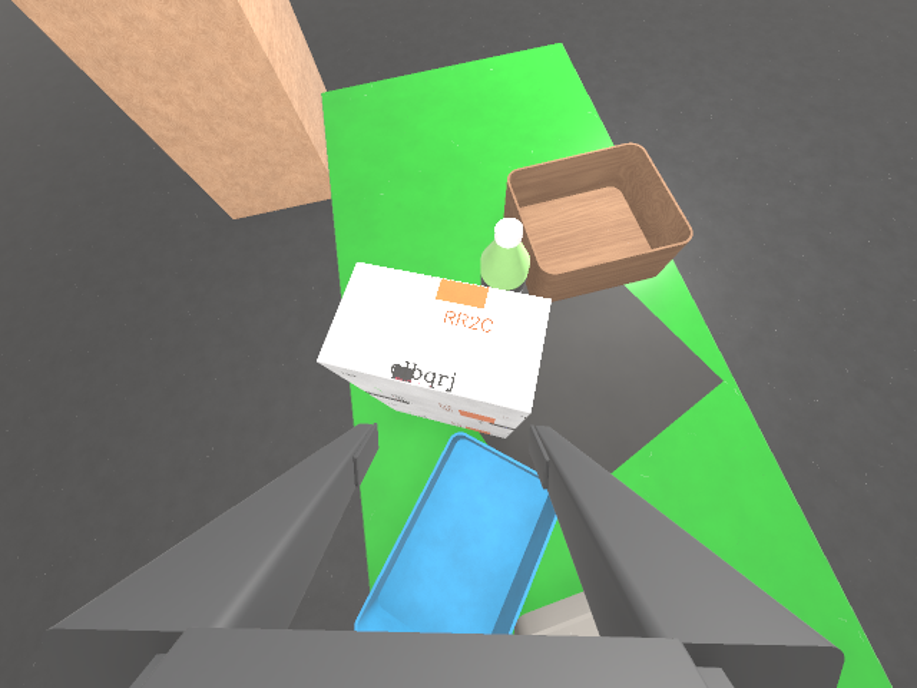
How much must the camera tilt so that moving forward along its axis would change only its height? 20 deg
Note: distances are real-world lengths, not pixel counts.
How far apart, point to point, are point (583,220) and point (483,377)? 0.464 m
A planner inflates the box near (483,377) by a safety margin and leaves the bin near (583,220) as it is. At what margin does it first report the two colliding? 0.130 m
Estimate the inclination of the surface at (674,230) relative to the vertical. 0 deg
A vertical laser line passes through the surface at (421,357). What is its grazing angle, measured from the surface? 90 deg
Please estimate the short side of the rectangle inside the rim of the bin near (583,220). 0.189 m
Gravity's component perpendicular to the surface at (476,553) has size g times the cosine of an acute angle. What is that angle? 0 deg
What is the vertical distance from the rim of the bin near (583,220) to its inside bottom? 0.085 m
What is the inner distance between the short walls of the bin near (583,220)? 0.215 m
